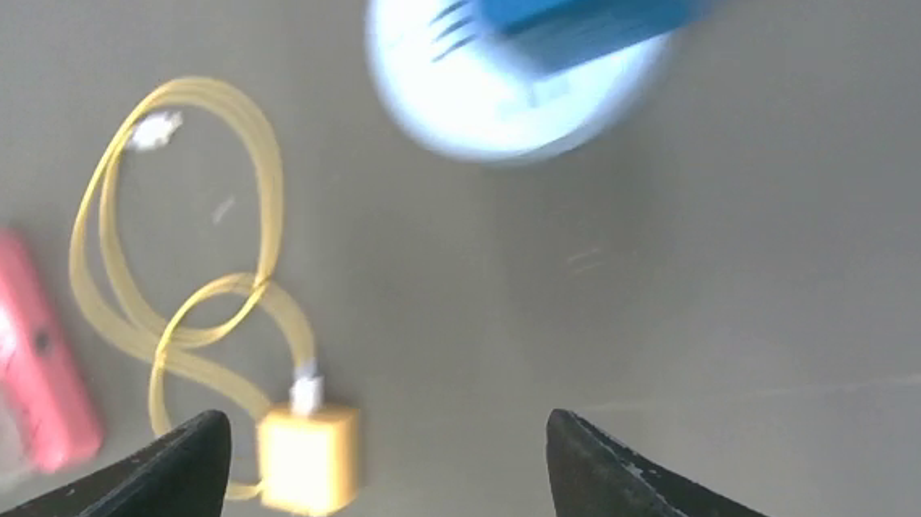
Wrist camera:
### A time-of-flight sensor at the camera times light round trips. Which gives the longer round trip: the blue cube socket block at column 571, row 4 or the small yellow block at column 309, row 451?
the small yellow block

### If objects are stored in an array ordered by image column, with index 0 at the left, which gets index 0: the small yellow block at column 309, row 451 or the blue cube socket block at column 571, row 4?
the small yellow block

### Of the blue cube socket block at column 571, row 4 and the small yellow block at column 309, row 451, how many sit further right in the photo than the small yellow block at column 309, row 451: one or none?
one

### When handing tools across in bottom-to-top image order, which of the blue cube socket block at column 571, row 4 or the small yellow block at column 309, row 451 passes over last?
the blue cube socket block

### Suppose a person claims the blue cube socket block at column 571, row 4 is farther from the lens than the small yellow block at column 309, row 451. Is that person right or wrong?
wrong

